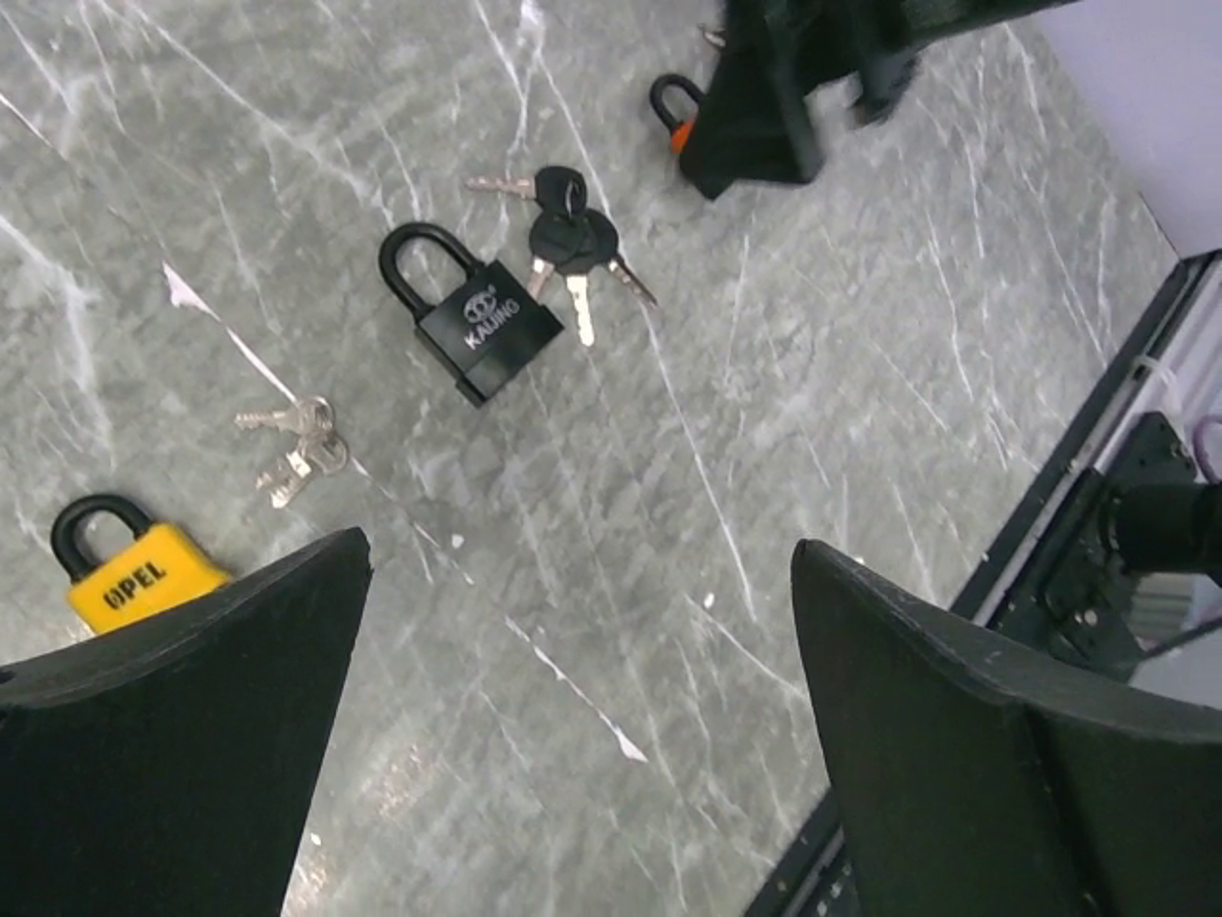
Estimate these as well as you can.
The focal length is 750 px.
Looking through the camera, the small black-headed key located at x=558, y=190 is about 38.4 cm away.
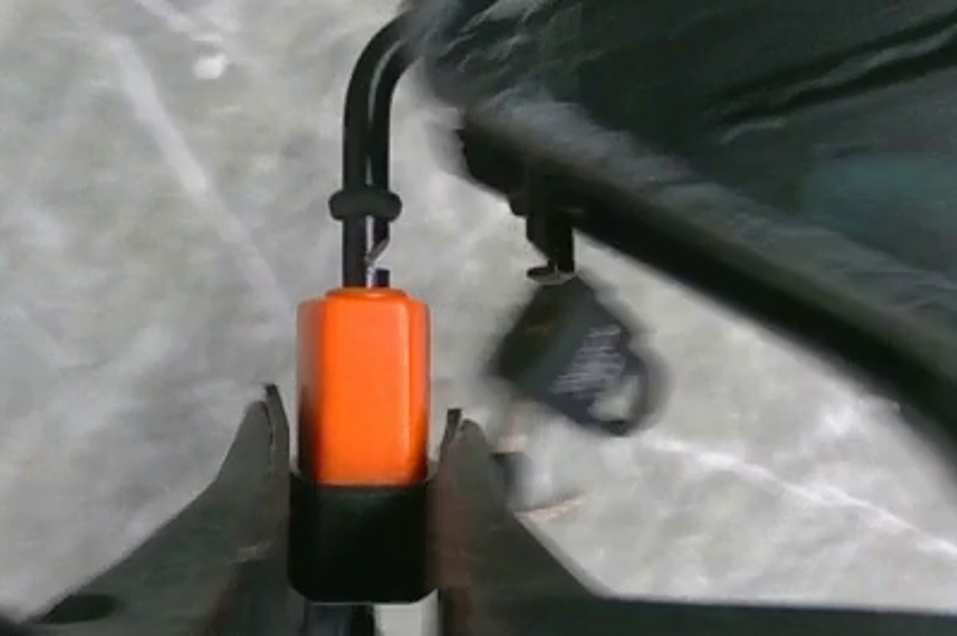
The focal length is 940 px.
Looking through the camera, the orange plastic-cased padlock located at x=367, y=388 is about 12.5 cm away.
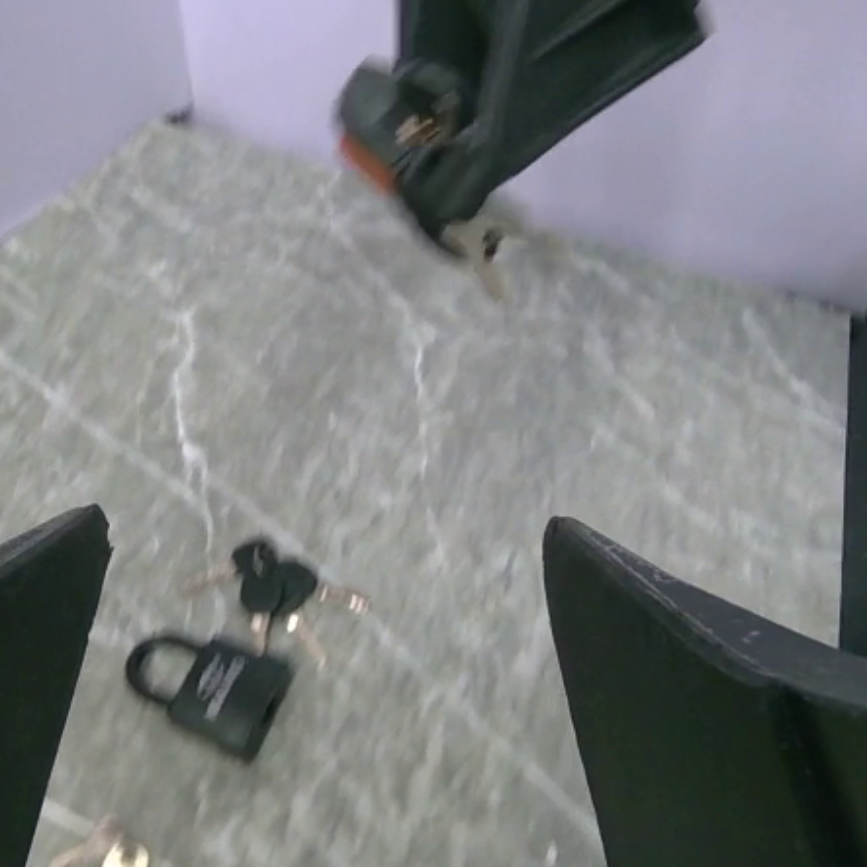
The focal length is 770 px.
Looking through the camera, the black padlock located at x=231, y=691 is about 40.6 cm away.
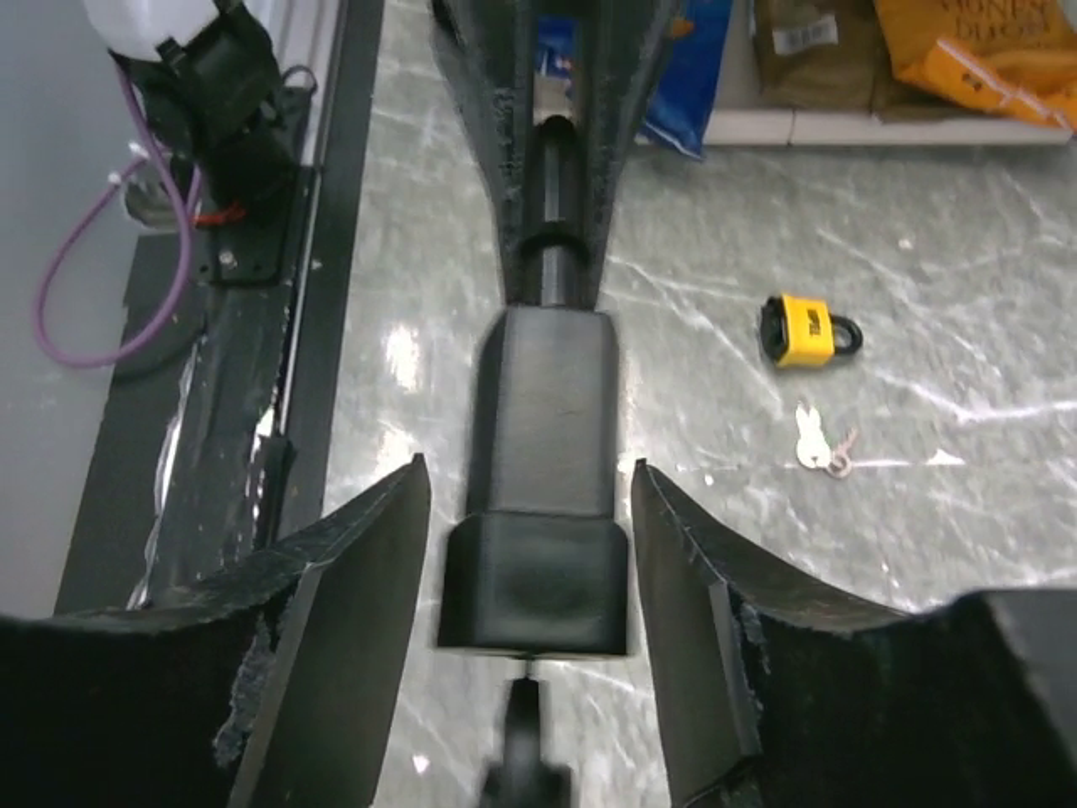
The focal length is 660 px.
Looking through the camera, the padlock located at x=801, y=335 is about 44.9 cm away.
